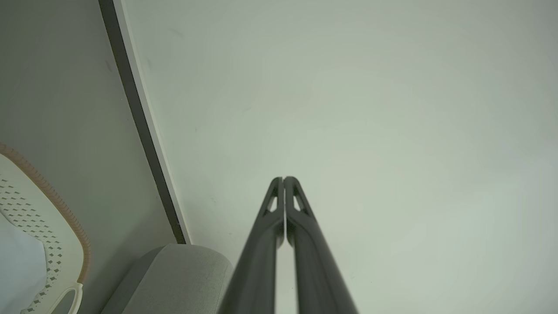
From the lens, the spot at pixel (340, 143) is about 69.7 cm away.
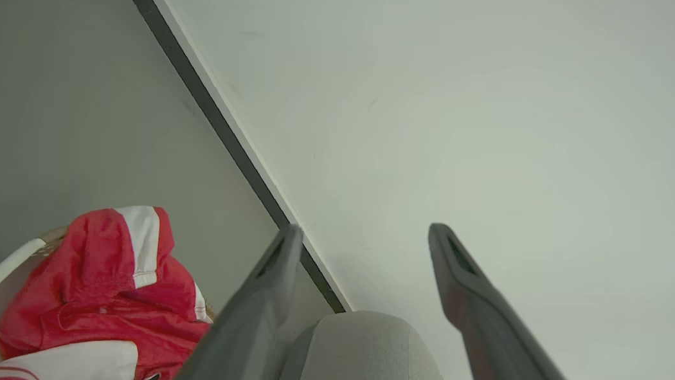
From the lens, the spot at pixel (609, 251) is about 71.6 cm away.
